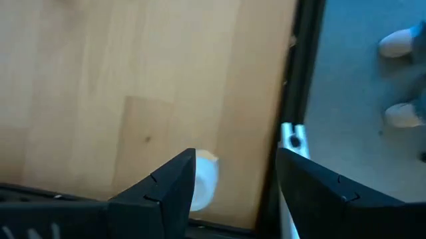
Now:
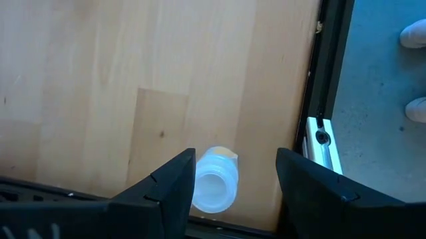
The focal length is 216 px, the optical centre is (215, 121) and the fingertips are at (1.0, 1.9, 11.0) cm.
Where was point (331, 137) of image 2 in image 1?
[303, 142]
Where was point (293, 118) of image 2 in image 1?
[270, 124]
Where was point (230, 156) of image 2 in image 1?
[210, 159]
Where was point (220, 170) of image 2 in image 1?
[200, 172]
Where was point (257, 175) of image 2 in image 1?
[237, 176]
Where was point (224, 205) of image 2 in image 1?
[201, 204]
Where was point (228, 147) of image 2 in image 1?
[209, 150]
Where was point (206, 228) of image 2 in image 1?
[190, 227]
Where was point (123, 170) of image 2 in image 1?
[109, 174]
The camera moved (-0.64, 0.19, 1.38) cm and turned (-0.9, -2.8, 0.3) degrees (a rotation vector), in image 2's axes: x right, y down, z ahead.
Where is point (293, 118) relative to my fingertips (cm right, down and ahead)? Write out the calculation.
Match in image 1: (270, 124)
Lens distortion: small
Corrected for the turn = (270, 124) rotated by (0.9, 2.8, -0.3) degrees = (281, 120)
Disparity in x = 281 − 293 = -12 px
Pixels from centre = 281 − 215 = 66 px
Depth = (focal length × move right − pixels from centre × move ahead) ÷ disparity = (216 × (-0.64) − 66 × 1.38) ÷ (-12) = (-138.24 − 91.08) ÷ (-12) = -229.32 ÷ (-12) = 19.1 cm
Right of the camera = (x − centre x) × depth ÷ focal length = (293 − 215) × 19.1 ÷ 216 = 6.9 cm
Down from the camera = (y − centre y) × depth ÷ focal length = (118 − 121) × 19.1 ÷ 216 = -0.3 cm
Offset = (right, down, depth) − fingertips = (6.9, -0.3, 19.1) − (1.0, 1.9, 11.0) = (5.9, -2.2, 8.1) cm
Between the fingers? no
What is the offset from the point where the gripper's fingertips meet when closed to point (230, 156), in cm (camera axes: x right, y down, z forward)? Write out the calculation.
Match in image 1: (210, 159)
Lens distortion: small
Corrected for the turn = (210, 159) rotated by (0.9, 2.8, -0.3) degrees = (221, 156)
Disparity in x = 221 − 230 = -9 px, too small to triangulate
Depth by eye ≈ 18.4 cm
Right of the camera = (x − centre x) × depth ÷ focal length = (230 − 215) × 18.4 ÷ 216 = 1.3 cm
Down from the camera = (y − centre y) × depth ÷ focal length = (156 − 121) × 18.4 ÷ 216 = 3.0 cm
Offset = (right, down, depth) − fingertips = (1.3, 3.0, 18.4) − (1.0, 1.9, 11.0) = (0.3, 1.1, 7.4) cm
Between the fingers? no
